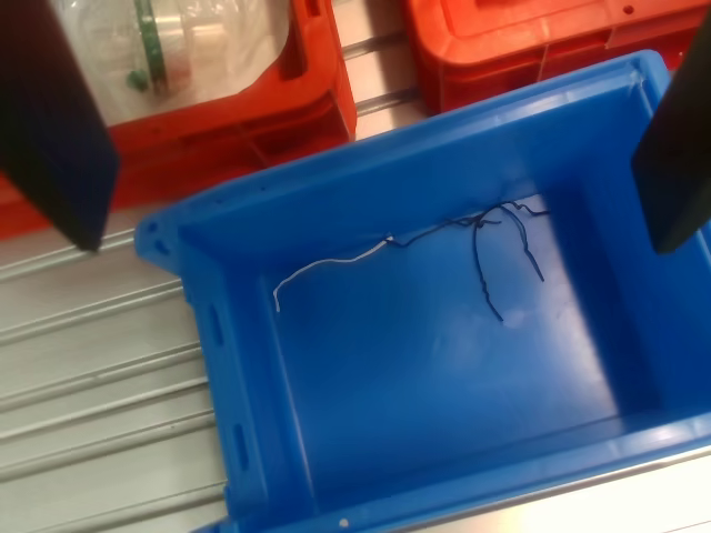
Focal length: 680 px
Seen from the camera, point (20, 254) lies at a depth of 42.5 cm.
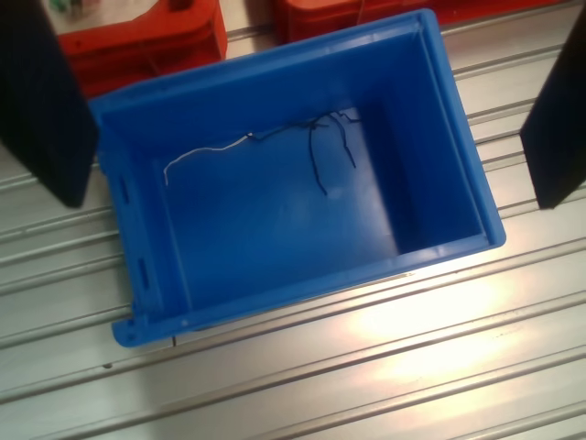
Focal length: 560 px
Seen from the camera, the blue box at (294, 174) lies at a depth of 44.9 cm.
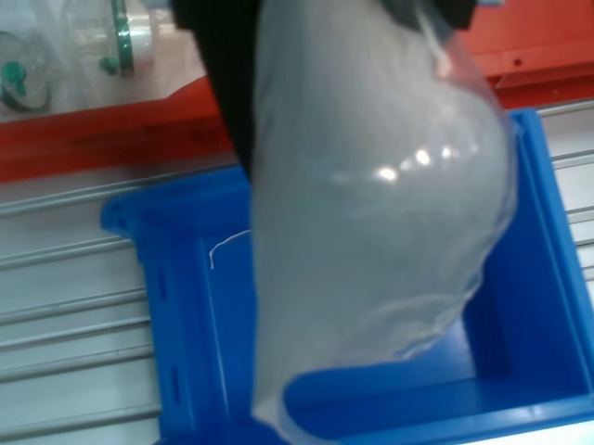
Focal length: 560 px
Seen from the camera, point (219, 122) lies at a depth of 35.7 cm.
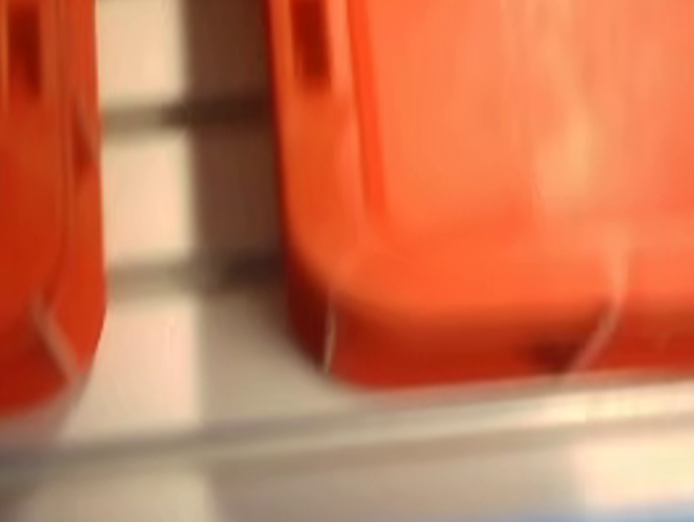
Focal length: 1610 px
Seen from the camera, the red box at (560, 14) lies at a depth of 39.5 cm.
